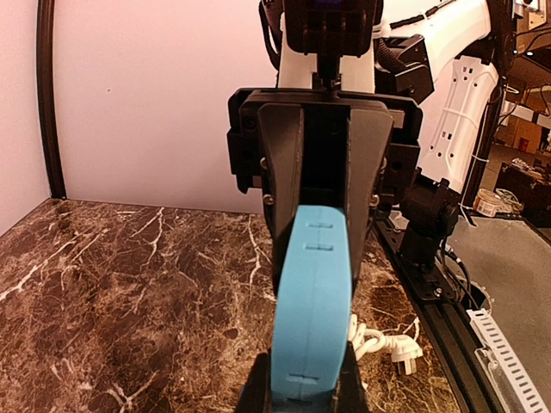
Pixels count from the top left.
- Does pixel [487, 370] sit beyond the 0.1 m mark from the camera? Answer yes or no.
- yes
- Has pixel [300, 274] got more than 0.1 m of space between it and the camera? Answer yes or no.
- no
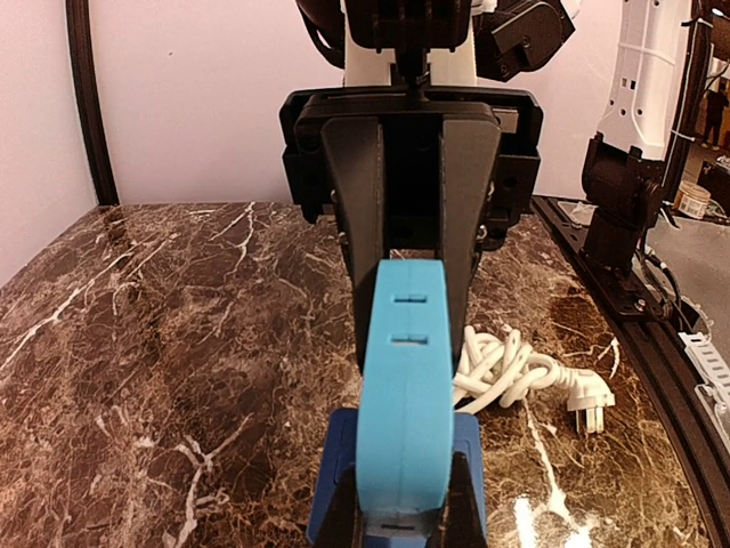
- Does pixel [140, 66] sit beyond the 1 m mark from the camera? Answer yes or no.
- no
- Has pixel [305, 244] got more than 0.2 m of space between it and the camera? Answer yes or no.
- yes
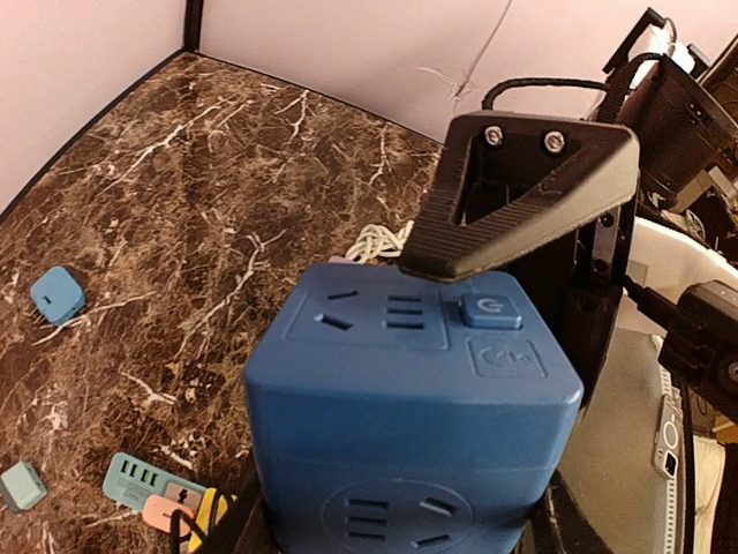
- Does pixel [684, 328] sit beyond the 0.26 m mark from the camera? Answer yes or no.
- no
- Has pixel [322, 246] got more than 1 m of space between it and the camera? Answer yes or no.
- no
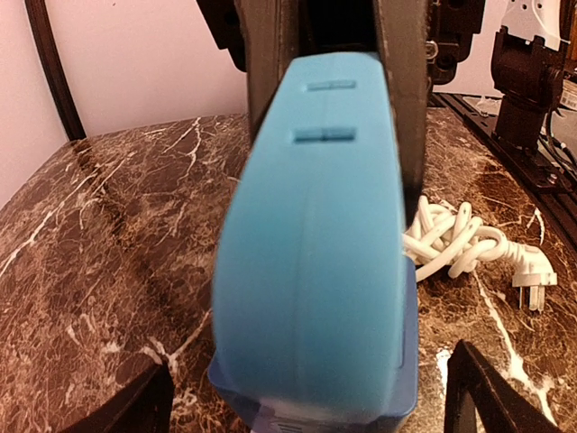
- Does pixel [186, 86] sit beyond the 1 m mark from the camera? Answer yes or no.
- no
- Has pixel [499, 206] got more than 0.2 m of space between it and the camera? Answer yes or no.
- yes
